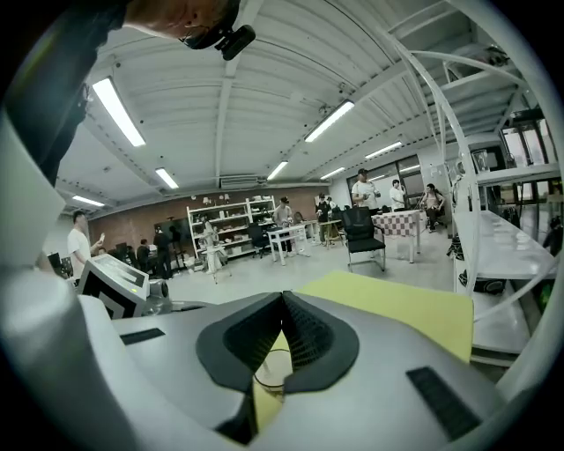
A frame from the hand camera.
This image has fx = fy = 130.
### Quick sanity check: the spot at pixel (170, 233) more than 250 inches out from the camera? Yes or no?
No.

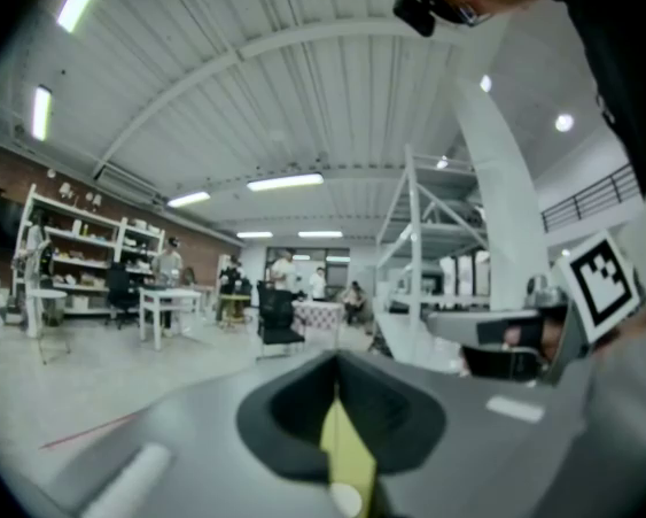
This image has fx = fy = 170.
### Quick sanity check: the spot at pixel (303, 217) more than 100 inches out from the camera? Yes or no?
Yes.

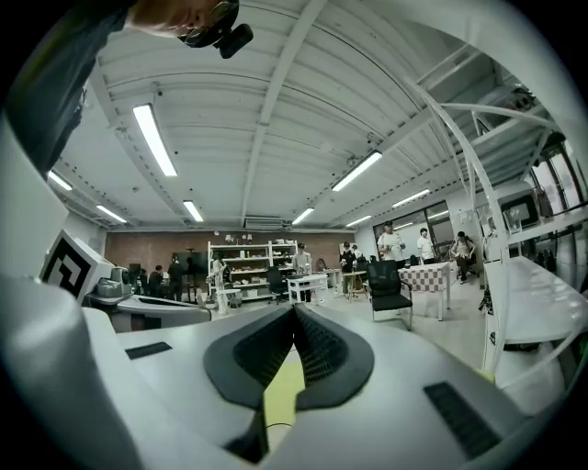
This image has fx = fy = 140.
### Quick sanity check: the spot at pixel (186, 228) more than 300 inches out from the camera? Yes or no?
No.

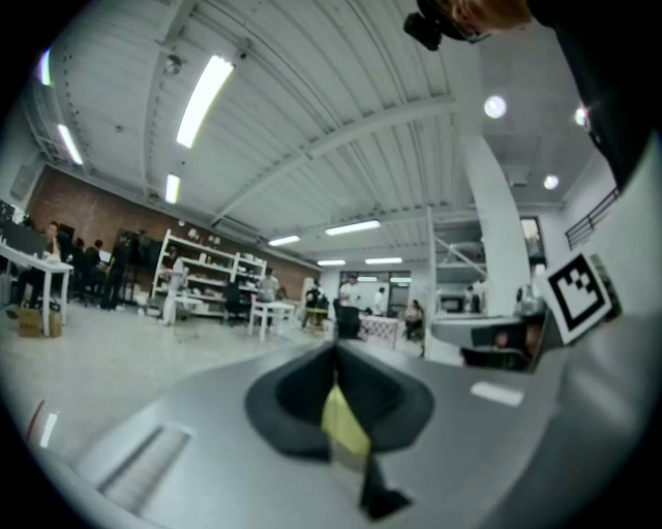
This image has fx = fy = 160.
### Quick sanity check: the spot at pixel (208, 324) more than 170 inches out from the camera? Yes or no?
No.

